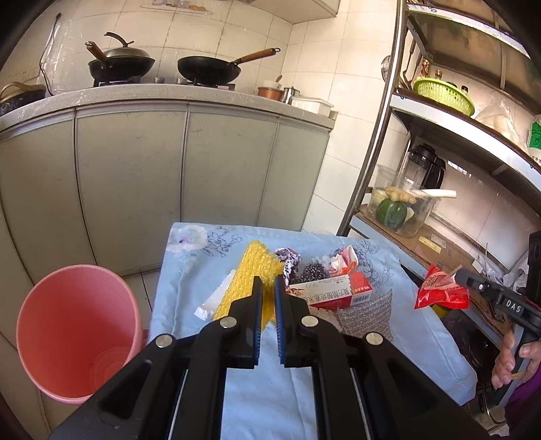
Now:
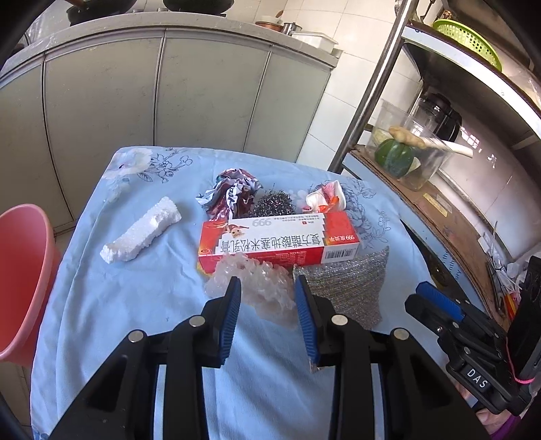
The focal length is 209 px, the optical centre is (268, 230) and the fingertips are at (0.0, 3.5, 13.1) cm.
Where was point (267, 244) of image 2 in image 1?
[318, 298]
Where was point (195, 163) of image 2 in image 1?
[244, 240]
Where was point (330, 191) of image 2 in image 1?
[346, 254]
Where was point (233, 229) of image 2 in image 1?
[294, 291]
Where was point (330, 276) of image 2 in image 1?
[357, 312]
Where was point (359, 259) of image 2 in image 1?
[373, 300]
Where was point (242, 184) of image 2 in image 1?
[292, 259]
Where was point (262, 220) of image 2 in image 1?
[311, 283]
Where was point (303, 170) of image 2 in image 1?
[323, 239]
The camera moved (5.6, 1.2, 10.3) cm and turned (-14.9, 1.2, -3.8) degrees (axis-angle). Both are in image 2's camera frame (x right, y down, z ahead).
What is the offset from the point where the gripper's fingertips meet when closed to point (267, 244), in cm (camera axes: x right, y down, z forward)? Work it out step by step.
In image 1: (318, 298)
Lens distortion: too large to triangulate
Depth ≈ 16.5 cm
Right of the camera = (x - centre x) · depth / focal length = (267 - 268) · 16.5 / 209 = -0.1 cm
Down from the camera = (y - centre y) · depth / focal length = (244 - 230) · 16.5 / 209 = 1.1 cm
Offset = (right, down, depth) - fingertips = (-0.1, 1.1, 16.5) - (0.0, 3.5, 13.1) = (-0.1, -2.4, 3.4) cm
Would closing now pinch that exact spot? no
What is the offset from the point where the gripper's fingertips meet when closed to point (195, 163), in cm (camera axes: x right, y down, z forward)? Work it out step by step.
In image 1: (244, 240)
Lens distortion: too large to triangulate
Depth ≈ 28.4 cm
Right of the camera ≈ -10.8 cm
Down from the camera ≈ -9.9 cm
Offset = (right, down, depth) - fingertips = (-10.8, -9.9, 28.4) - (0.0, 3.5, 13.1) = (-10.8, -13.4, 15.3) cm
Would closing now pinch that exact spot? no
